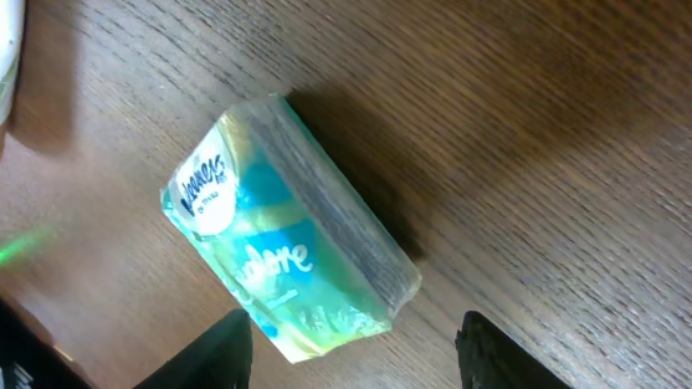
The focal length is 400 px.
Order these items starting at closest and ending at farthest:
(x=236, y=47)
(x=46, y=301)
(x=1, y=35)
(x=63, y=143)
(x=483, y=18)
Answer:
(x=483, y=18) → (x=236, y=47) → (x=1, y=35) → (x=63, y=143) → (x=46, y=301)

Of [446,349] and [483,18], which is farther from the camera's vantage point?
[446,349]

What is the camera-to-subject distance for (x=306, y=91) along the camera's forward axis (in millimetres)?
124

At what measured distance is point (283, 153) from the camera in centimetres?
11.2

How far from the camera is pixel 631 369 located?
11.3 centimetres

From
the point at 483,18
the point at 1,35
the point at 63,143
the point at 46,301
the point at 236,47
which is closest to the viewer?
the point at 483,18

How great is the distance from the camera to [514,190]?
0.351 ft

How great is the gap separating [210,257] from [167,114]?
0.214 ft

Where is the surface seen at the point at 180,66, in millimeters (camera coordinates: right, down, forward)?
(-59, -46, 144)

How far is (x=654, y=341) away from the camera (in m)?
0.107

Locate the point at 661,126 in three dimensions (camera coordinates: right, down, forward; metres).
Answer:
(0.069, -0.015, 0.086)

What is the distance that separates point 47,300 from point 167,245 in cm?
17.9

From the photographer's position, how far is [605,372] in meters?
0.117

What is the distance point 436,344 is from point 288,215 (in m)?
0.076

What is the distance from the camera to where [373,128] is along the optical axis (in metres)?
0.119

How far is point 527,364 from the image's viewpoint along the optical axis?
0.220 ft

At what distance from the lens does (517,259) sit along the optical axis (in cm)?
11.5

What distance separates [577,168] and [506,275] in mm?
38

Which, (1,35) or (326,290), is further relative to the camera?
(1,35)

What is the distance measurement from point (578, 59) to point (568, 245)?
48 mm

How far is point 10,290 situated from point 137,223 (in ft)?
0.733

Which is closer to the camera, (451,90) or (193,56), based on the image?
(451,90)

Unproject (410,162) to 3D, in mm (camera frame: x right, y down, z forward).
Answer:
(19, -10, 118)
